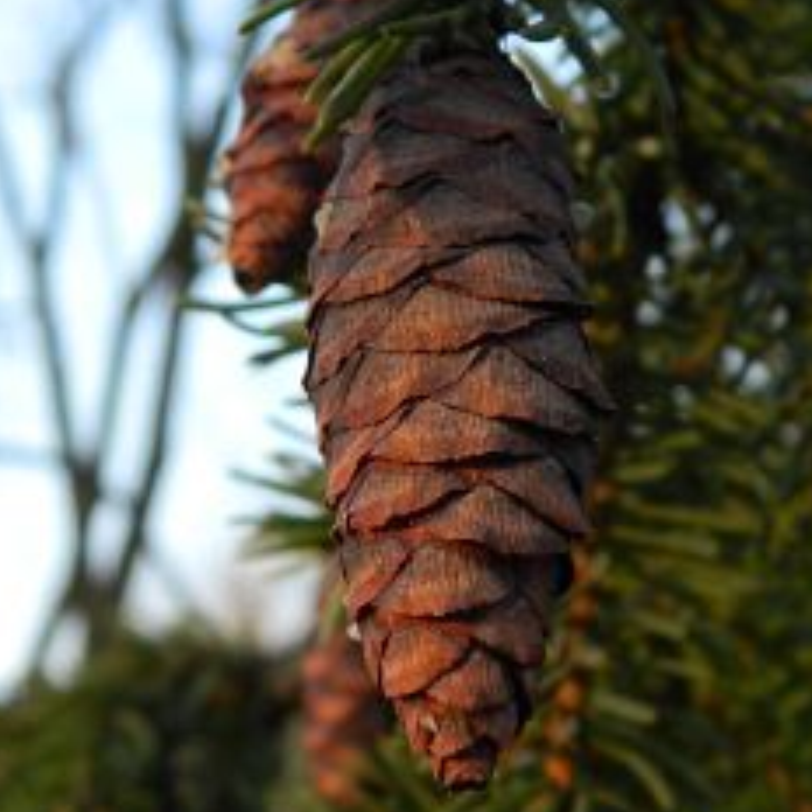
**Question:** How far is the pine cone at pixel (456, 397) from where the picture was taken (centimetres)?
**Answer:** The pine cone at pixel (456, 397) has a depth from the camera of 20.7 cm.

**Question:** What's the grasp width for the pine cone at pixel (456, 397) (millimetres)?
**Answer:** To grasp the pine cone at pixel (456, 397), the gripper must open about 20 mm.

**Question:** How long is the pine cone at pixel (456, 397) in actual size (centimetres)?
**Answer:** The estimate for the length of the pine cone at pixel (456, 397) is 4.9 cm.

